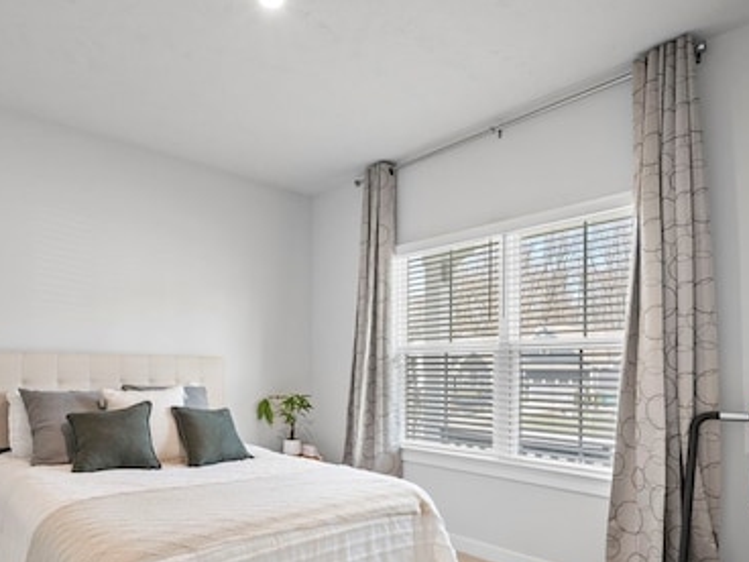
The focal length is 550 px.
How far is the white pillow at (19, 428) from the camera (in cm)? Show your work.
Edges: (16, 387), (25, 459)
Actual size ~ 39.7 cm
Apparent size = sqrt((25 - 16)**2 + (459 - 387)**2) = 73 px
Distance from the camera = focal length * actual size / apparent size = 550 * 39.7 / 73 = 299.1 cm
